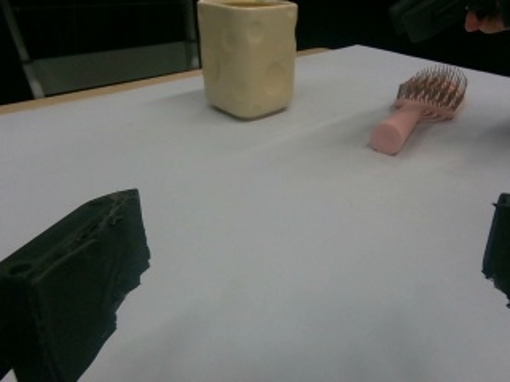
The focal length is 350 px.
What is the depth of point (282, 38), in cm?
34.9
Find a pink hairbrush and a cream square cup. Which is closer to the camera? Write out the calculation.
Pink hairbrush: at (431, 94), depth ≈ 38.8 cm
Cream square cup: at (247, 37), depth ≈ 32.2 cm
Depths: 32.2 < 38.8
Closer: cream square cup
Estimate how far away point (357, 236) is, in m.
0.22
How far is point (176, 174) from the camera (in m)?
0.28
